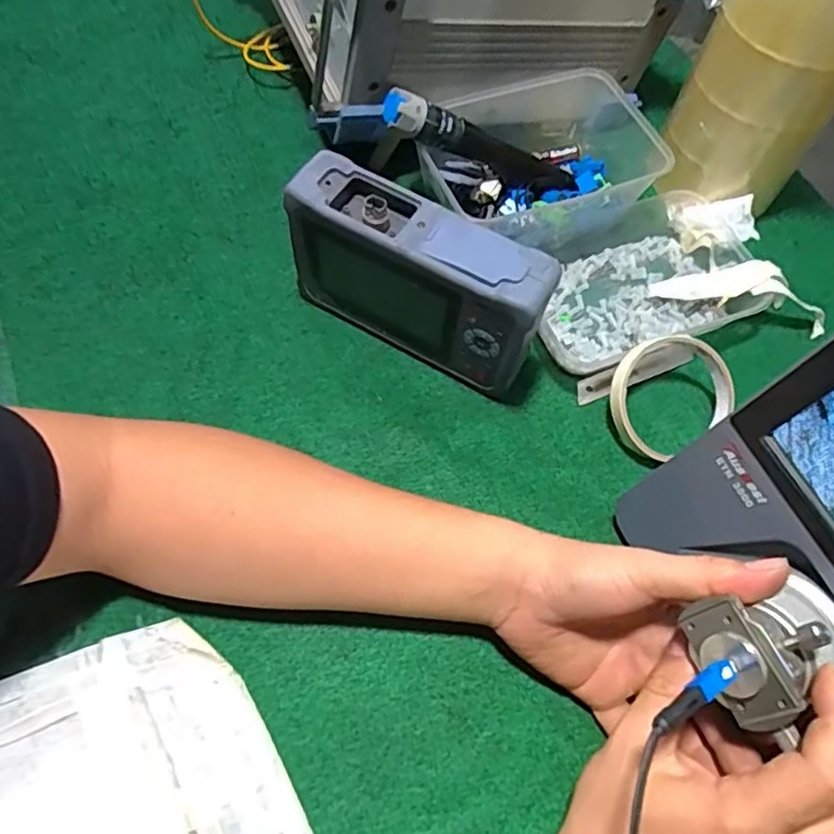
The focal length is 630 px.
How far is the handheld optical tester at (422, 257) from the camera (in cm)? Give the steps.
Opposite edges: (283, 207), (537, 331)
Physical size: about 18.6 cm
Size in pixels = sqrt((537 - 283)^2 + (331 - 207)^2) = 283 px
Distance = focal length * physical size / size in pixels = 630 * 18.6 / 283 = 41.4 cm
